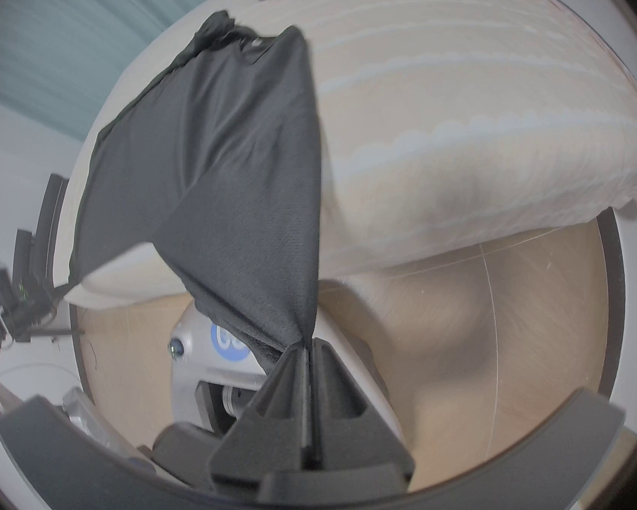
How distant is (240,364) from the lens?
0.945 feet

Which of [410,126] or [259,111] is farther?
[259,111]

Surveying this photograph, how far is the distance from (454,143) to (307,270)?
12.7 centimetres

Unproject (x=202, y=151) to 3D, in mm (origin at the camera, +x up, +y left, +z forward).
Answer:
(98, 110, 153)

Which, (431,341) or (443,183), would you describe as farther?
(431,341)

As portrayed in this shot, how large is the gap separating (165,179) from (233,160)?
0.315 ft

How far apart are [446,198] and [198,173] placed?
207mm

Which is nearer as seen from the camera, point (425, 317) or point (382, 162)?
point (382, 162)

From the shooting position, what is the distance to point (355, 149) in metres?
0.12

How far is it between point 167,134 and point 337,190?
0.715 feet

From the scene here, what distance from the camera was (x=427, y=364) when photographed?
1.377 feet

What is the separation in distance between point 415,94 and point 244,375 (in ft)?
1.35

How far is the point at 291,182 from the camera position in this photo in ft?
0.41

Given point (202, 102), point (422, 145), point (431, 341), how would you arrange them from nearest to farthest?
point (422, 145)
point (202, 102)
point (431, 341)

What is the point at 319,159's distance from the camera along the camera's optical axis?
123 mm

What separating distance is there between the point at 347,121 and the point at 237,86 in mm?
125

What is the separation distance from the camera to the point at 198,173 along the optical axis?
0.501 ft

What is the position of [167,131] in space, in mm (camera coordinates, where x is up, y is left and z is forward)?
(145, 178, 166)

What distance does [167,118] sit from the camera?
17.0 cm

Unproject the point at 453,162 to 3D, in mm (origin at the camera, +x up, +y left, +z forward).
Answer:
(58, -90, 106)

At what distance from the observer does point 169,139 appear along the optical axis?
16.3 centimetres

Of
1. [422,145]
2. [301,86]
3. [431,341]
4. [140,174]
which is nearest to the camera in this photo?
[422,145]

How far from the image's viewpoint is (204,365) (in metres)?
0.31
